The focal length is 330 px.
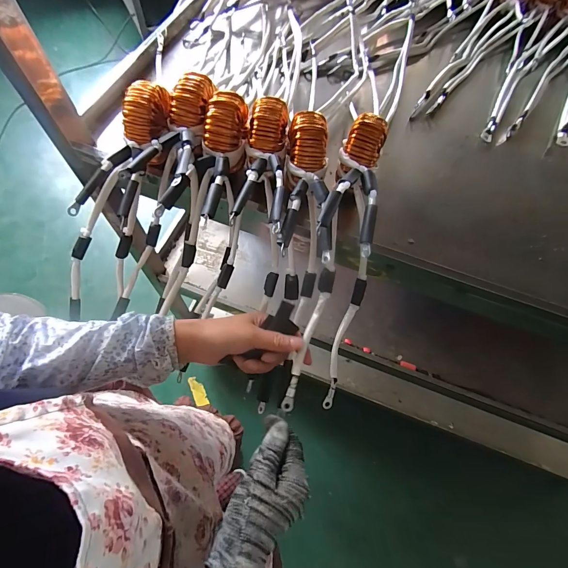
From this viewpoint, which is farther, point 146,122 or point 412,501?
point 412,501

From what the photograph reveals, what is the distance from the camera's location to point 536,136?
22.11 inches

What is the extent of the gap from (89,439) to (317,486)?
1.099m

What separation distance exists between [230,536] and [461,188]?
52.1 cm

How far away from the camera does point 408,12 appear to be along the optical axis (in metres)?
0.635

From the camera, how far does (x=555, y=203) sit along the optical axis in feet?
1.643

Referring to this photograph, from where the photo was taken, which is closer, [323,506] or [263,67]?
[263,67]

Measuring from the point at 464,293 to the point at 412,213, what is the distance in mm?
133

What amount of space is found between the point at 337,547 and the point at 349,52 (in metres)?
1.351

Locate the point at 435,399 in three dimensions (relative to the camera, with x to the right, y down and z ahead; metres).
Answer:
(0.517, 0.393, 1.124)

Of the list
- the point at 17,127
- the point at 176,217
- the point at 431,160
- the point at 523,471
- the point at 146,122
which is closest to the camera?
the point at 146,122

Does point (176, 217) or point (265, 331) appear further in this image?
point (176, 217)

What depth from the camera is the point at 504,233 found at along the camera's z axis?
1.550 feet

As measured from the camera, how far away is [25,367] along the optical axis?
0.303 meters

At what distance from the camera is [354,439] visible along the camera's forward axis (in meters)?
1.230

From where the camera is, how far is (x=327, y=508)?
1.091 metres

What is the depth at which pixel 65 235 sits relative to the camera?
4.886 ft

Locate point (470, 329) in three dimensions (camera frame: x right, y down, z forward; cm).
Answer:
(44.9, 11.0, 79.5)

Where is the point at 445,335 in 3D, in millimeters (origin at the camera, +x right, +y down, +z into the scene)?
(401, 128, 821)

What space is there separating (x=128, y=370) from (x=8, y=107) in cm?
214.6

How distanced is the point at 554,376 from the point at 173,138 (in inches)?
35.95

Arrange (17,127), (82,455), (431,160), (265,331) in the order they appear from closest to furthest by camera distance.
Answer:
(82,455) < (265,331) < (431,160) < (17,127)

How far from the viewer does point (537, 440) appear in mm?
1058
